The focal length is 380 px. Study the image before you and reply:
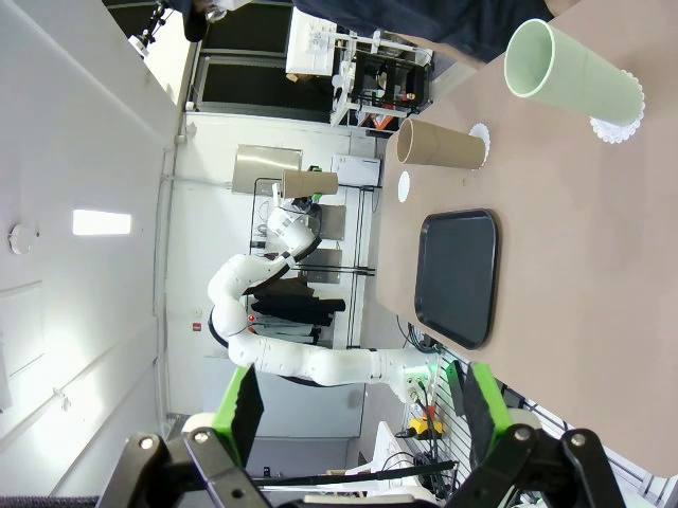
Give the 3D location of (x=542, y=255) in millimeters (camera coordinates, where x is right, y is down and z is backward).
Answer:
(302, -13, -510)

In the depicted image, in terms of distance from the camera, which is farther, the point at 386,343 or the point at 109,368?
the point at 386,343

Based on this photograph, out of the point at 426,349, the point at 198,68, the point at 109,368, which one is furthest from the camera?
the point at 198,68

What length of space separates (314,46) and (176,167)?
8.059 feet

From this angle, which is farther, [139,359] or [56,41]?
[139,359]

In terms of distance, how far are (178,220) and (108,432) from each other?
2.715m

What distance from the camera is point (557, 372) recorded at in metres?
0.452

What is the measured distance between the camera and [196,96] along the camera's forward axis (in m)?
4.470

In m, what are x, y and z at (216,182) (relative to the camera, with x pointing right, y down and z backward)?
(-1.553, -1.029, -4.521)

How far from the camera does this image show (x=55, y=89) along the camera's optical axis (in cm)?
170.4

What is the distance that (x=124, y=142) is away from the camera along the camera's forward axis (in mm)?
2946

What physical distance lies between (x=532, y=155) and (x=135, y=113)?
3.609 meters

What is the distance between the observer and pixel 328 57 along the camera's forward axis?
122.19 inches

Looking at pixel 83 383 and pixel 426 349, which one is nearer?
pixel 426 349

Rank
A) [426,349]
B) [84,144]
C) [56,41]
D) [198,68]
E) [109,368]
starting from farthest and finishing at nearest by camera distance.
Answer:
[198,68] > [109,368] > [84,144] > [56,41] > [426,349]

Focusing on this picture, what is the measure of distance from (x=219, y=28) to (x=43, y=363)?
4.679m

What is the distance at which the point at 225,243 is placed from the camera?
459.0 cm

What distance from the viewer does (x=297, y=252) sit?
4.303 ft

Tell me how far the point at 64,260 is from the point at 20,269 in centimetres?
53.2

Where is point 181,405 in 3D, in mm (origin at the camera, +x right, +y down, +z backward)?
(-2207, 1972, -4711)

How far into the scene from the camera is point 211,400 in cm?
435.6

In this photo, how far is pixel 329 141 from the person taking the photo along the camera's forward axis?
464.7cm

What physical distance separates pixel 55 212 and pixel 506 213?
101.98 inches
